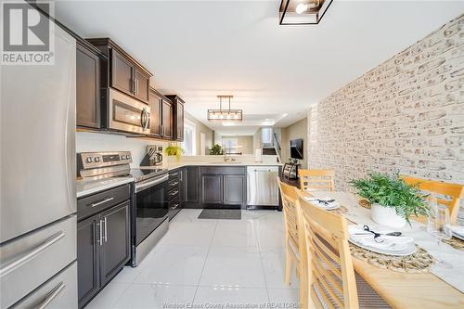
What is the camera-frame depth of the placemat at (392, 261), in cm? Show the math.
Opposite edges: (352, 255), (434, 260)
Actual size parallel to the image plane ≈ 35.0 cm
Size in pixels = √((434 - 352)² + (260 - 255)²) = 82 px
Focal length ≈ 200 px
Depth = focal length × actual size / size in pixels = 200 × 35.0 / 82 = 85.4 cm
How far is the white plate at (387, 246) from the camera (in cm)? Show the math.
Opposite edges: (350, 242), (417, 245)
Actual size parallel to the image plane ≈ 30.1 cm
Size in pixels = √((417 - 350)² + (245 - 242)²) = 67 px
Depth = focal length × actual size / size in pixels = 200 × 30.1 / 67 = 89.9 cm
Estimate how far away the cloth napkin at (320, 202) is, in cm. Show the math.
Opposite edges: (305, 199), (339, 203)
Actual size parallel to the image plane ≈ 27.7 cm
Size in pixels = √((339 - 305)² + (203 - 199)²) = 34 px
Depth = focal length × actual size / size in pixels = 200 × 27.7 / 34 = 162.9 cm
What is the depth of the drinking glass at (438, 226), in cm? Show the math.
Opposite edges: (437, 196), (439, 263)
Actual size parallel to the image plane ≈ 35.4 cm
Size in pixels = √((439 - 437)² + (263 - 196)²) = 67 px
Depth = focal length × actual size / size in pixels = 200 × 35.4 / 67 = 105.7 cm
